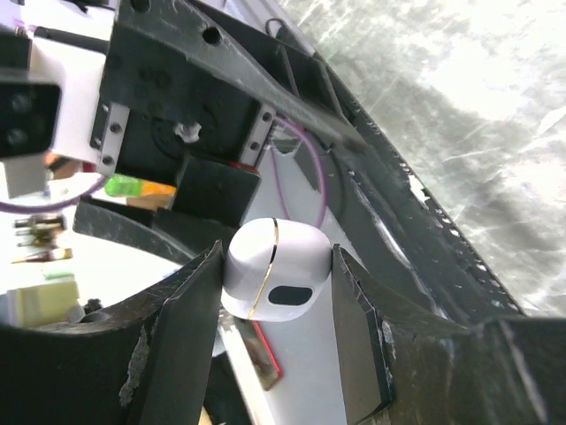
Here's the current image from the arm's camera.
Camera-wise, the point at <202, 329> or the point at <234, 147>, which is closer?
Between the point at <234, 147> and the point at <202, 329>, the nearer to the camera turns out to be the point at <202, 329>.
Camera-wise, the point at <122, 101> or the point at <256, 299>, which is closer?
Between the point at <256, 299> and the point at <122, 101>, the nearer to the camera turns out to be the point at <256, 299>.
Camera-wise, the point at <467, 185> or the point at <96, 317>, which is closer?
Between the point at <96, 317> and the point at <467, 185>, the nearer to the camera turns out to be the point at <96, 317>.
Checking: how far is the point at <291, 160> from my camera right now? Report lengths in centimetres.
In camera coordinates, the point at <291, 160> has a depth of 51.4 cm.
